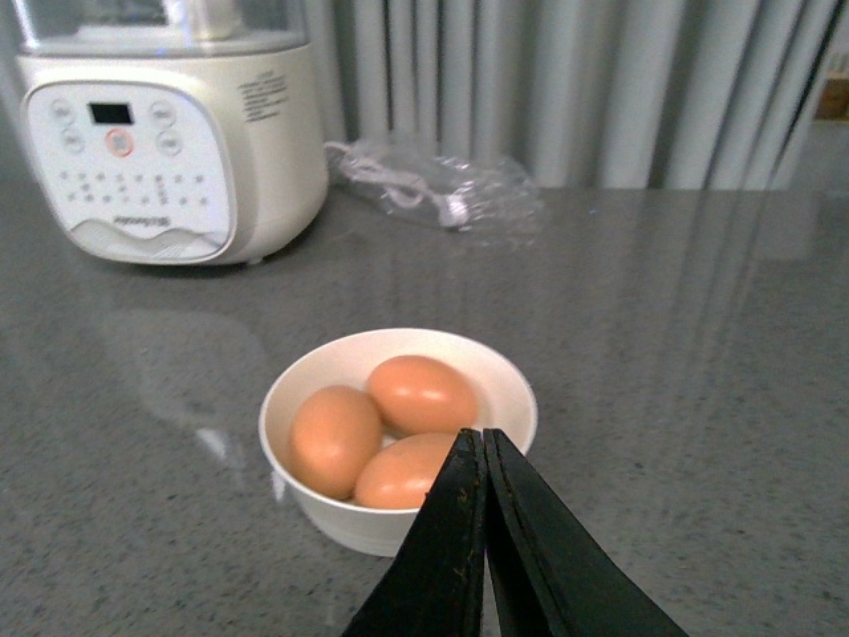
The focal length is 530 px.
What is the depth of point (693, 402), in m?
0.297
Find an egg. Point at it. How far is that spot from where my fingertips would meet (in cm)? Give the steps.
Where the fingertips would meet: pixel (467, 444), depth: about 10.0 cm
Egg: pixel (422, 397), depth: about 24.4 cm
Ahead = object depth - fingertip depth = 24.4 - 10.0 = 14.4 cm
Right of the fingertips: about -0.9 cm
Down from the fingertips: about 1.1 cm
Distance = sqrt(ahead^2 + right^2 + down^2) = sqrt(14.4^2 + (-0.9)^2 + 1.1^2) = 14.5 cm
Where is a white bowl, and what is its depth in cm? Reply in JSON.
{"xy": [373, 531], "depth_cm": 19.0}
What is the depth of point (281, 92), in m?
0.389
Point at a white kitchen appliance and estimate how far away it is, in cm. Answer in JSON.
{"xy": [173, 125], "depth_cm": 34.7}
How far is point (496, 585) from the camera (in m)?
0.087
